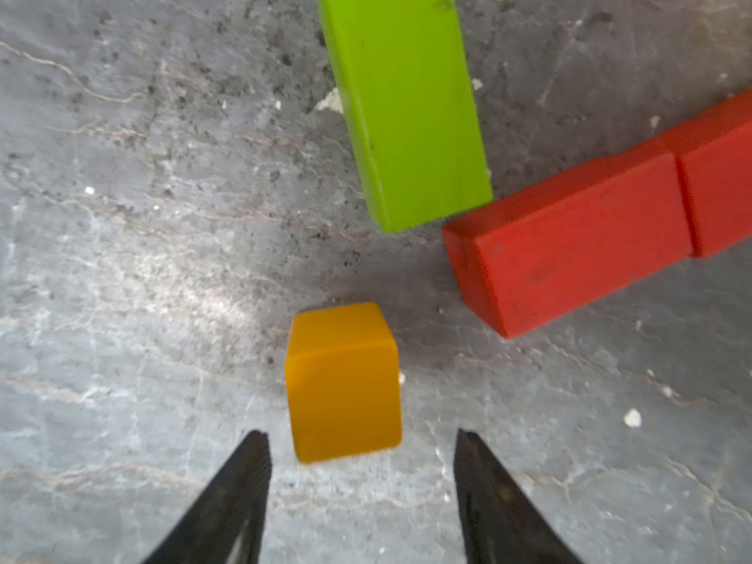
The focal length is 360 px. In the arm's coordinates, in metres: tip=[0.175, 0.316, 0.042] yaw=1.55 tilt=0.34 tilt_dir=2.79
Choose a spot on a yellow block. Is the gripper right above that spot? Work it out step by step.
Yellow block: pixel (341, 357)
Going straight down, the gripper lands at: (371, 439)
Offset right in the picture ≈ -0.007 m
Offset up in the picture ≈ 0.022 m
Picture right, in the arm's axes = (cos(yaw), sin(yaw)) = (cos(1.55), sin(1.55)) = (0.021, 1.000)
Picture up, in the arm's axes = (-sin(yaw), cos(yaw)) = (-1.000, 0.021)
Move = offset right × picture right + offset up × picture up = -0.007 × (0.021, 1.000) + 0.022 × (-1.000, 0.021) = (-0.022, -0.007) m
New position = tip + move = (0.175, 0.316) + (-0.022, -0.007) = (0.153, 0.309) m
Distance to move = √((-0.022)² + (-0.007)²) = 0.023 m
Lined up (within 0.02 m)? 0.023 ≥ 0.02, so no
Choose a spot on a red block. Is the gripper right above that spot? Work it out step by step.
Red block: pixel (568, 240)
Going straight down, the gripper lands at: (371, 439)
Offset right in the picture ≈ 0.053 m
Offset up in the picture ≈ 0.050 m
Picture right, in the arm's axes = (cos(yaw), sin(yaw)) = (cos(1.55), sin(1.55)) = (0.021, 1.000)
Picture up, in the arm's axes = (-sin(yaw), cos(yaw)) = (-1.000, 0.021)
Move = offset right × picture right + offset up × picture up = 0.053 × (0.021, 1.000) + 0.050 × (-1.000, 0.021) = (-0.049, 0.054) m
New position = tip + move = (0.175, 0.316) + (-0.049, 0.054) = (0.126, 0.370) m
Distance to move = √((-0.049)² + 0.054²) = 0.073 m
Lined up (within 0.02 m)? 0.073 ≥ 0.02, so no
